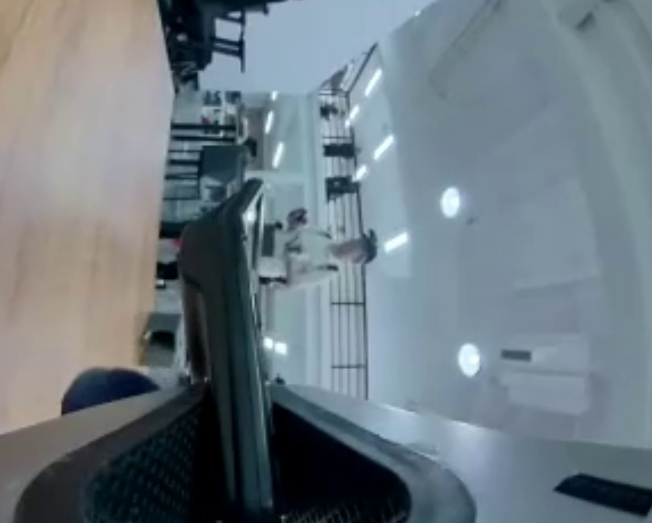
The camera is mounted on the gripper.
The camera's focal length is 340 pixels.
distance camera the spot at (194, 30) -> 177.6 centimeters.
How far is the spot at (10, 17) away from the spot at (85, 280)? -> 32.8 centimeters.
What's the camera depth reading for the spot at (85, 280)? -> 37.8 centimeters.
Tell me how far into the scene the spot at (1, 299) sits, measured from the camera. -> 19.6 centimeters.
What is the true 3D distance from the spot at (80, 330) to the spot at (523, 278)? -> 601.9 centimeters.
